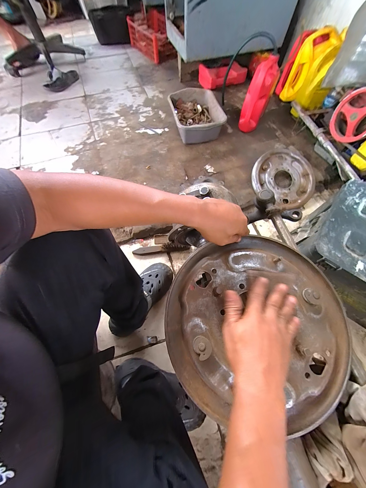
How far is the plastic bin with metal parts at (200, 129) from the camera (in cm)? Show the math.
Edge pixels: (189, 87), (207, 142)
Real span ~ 32.6 cm
Span in the image = sqrt((207 - 189)**2 + (142 - 87)**2) = 58 px
Focal length ~ 170 px
Distance = focal length * real span / span in the image = 170 * 32.6 / 58 = 95.6 cm
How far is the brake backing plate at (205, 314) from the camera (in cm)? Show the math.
Edge pixels: (289, 247), (289, 439)
Real span ~ 33.1 cm
Span in the image = 439 - 247 = 192 px
Distance = focal length * real span / span in the image = 170 * 33.1 / 192 = 29.3 cm
